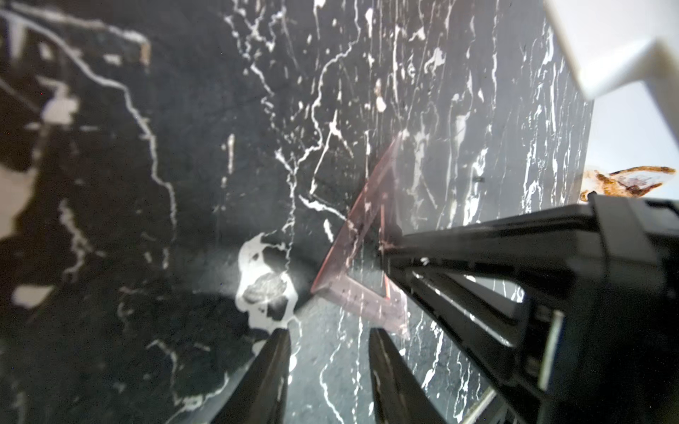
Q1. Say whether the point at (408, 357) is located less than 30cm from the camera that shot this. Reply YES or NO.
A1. YES

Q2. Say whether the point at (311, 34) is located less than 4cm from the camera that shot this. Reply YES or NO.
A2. NO

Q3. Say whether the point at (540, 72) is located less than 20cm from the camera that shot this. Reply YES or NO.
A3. NO

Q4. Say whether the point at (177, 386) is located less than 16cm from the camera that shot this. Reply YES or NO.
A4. YES

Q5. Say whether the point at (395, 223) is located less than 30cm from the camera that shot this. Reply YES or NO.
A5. YES

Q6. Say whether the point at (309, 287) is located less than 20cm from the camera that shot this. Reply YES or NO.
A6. YES

